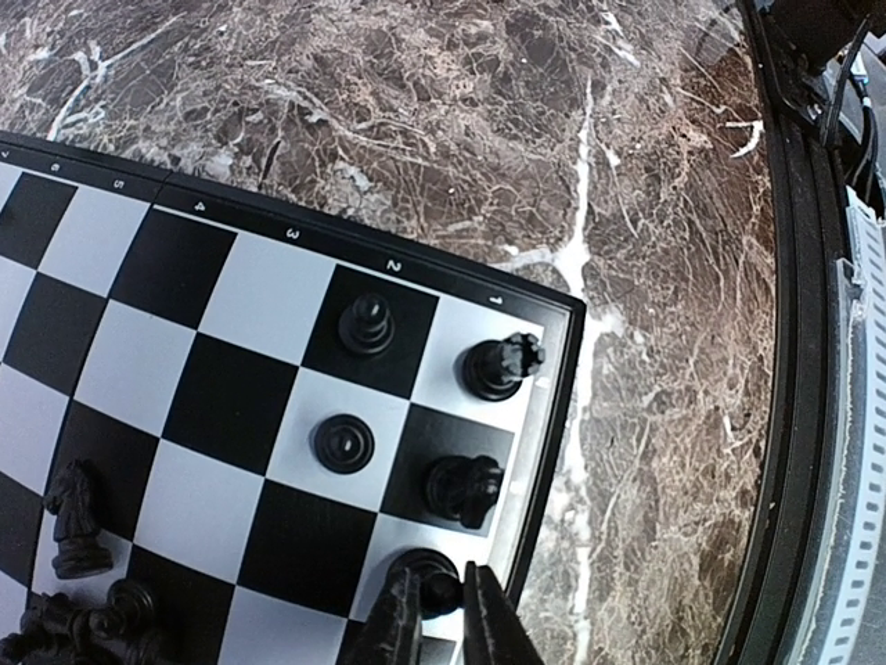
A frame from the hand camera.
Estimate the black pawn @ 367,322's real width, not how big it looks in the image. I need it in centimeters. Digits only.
1.6
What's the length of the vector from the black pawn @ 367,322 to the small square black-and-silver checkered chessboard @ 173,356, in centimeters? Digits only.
5.6
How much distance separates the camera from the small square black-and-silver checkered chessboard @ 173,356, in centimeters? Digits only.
11.9
